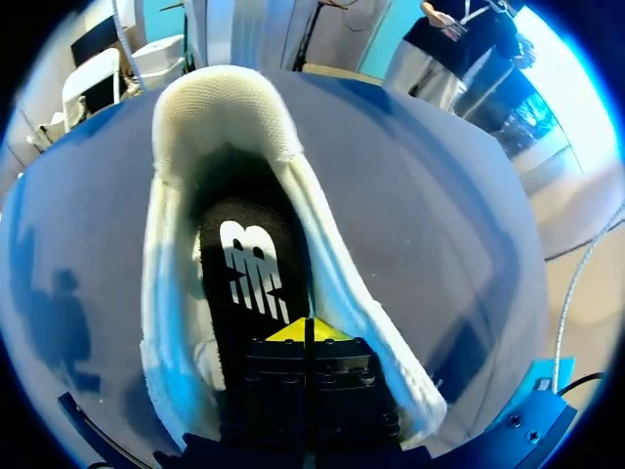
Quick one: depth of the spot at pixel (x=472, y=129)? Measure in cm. about 34.8 cm
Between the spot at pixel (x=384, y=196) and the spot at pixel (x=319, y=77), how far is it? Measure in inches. about 8.6 in
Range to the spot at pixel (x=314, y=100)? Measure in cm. about 22.0 cm
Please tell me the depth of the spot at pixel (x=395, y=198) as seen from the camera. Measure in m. about 0.196 m
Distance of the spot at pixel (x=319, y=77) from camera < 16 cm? no
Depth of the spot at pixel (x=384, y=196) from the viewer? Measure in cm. about 19.4 cm
